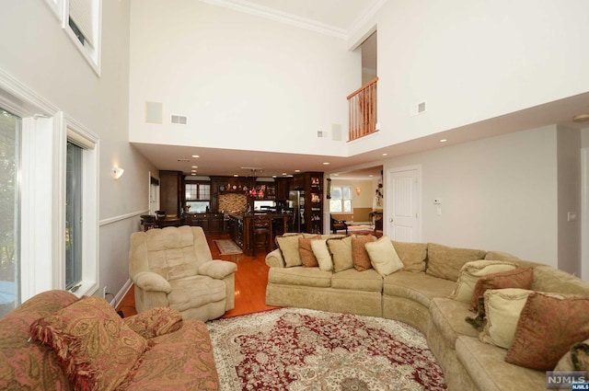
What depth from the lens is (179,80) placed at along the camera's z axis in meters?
4.48

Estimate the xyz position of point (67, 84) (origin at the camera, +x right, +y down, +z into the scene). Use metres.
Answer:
(-1.91, -0.94, 2.06)

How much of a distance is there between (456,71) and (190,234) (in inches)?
168

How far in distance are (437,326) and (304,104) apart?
15.2 ft

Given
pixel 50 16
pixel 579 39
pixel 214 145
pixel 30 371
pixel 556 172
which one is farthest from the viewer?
pixel 214 145

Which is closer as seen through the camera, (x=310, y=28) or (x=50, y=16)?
(x=50, y=16)

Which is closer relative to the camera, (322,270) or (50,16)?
(50,16)

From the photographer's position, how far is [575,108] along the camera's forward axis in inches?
103

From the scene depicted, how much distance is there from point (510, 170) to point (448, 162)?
99 cm

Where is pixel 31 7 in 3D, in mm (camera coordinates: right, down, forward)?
(-1704, -1218, 1586)

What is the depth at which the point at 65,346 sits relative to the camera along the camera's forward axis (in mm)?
1062

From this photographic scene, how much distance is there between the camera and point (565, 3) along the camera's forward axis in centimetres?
227

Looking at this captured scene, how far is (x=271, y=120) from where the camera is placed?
5102 millimetres

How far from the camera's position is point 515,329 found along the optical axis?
147cm

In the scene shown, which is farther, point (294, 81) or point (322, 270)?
point (294, 81)

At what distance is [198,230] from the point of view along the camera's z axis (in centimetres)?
352

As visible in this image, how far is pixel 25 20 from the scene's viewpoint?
154cm

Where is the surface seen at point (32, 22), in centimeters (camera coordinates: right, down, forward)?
(-172, -113, 160)

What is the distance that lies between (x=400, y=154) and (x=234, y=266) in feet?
14.1

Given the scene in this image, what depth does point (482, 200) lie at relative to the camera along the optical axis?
400cm

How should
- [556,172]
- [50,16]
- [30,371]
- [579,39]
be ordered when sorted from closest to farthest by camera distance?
1. [30,371]
2. [50,16]
3. [579,39]
4. [556,172]

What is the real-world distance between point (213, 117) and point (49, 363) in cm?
431

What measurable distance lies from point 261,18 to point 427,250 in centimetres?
542
